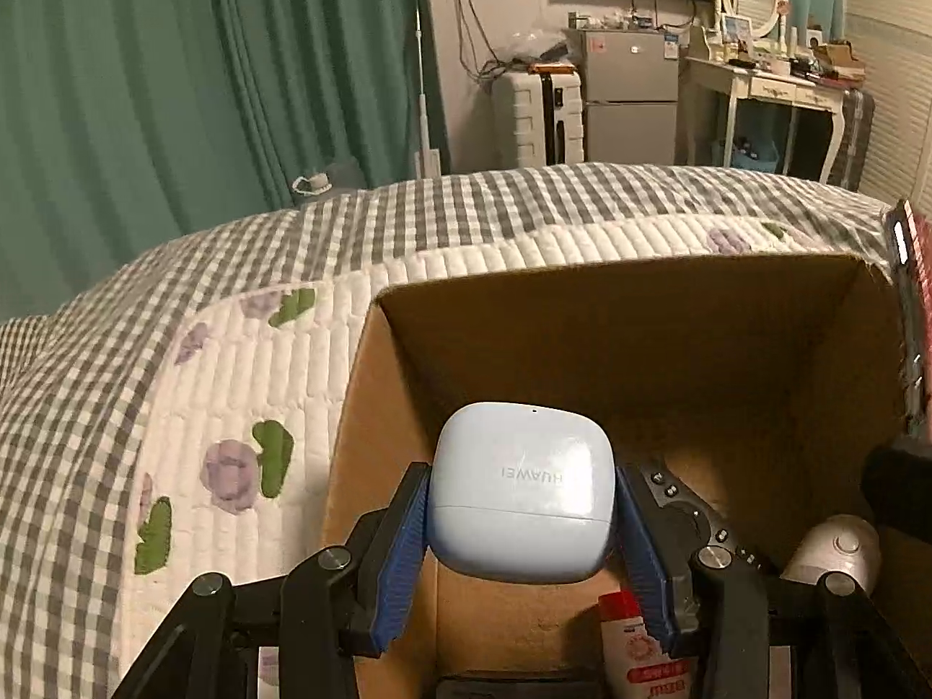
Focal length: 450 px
1. Pushing the brown cardboard box at (754, 373) leftward: does that bring it nearer the image centre?
yes
2. Should someone behind the camera, looking the same way, grab the brown cardboard box at (754, 373) with their left or right hand if they want to reach across their body?
left
